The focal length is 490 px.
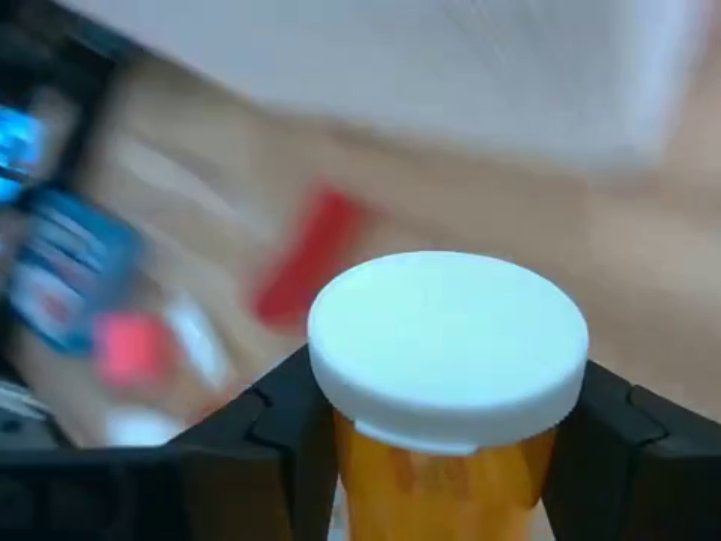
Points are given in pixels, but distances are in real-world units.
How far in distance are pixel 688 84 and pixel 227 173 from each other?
1.210 feet

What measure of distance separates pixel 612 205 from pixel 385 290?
0.761 ft

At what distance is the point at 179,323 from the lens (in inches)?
18.03

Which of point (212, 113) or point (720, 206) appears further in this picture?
point (212, 113)

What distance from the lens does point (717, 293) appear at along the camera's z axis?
23.0 cm

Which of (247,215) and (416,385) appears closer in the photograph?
(416,385)

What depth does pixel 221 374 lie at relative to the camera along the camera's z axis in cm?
41.3

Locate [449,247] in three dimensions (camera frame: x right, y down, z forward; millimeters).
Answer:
(59, -15, 319)

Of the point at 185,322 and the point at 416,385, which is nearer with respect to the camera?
the point at 416,385

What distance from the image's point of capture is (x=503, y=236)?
11.79 inches

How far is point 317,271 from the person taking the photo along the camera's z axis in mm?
366

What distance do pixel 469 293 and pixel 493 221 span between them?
235mm

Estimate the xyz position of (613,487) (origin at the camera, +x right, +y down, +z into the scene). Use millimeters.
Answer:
(34, 29, 63)

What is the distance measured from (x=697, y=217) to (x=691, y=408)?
0.319ft

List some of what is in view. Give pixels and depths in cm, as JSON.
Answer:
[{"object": "orange bottle", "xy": [443, 377], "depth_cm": 6.7}]

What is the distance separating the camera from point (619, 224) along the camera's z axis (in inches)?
10.31

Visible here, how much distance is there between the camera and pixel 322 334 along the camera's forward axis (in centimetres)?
7.6

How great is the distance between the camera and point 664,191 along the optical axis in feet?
0.828
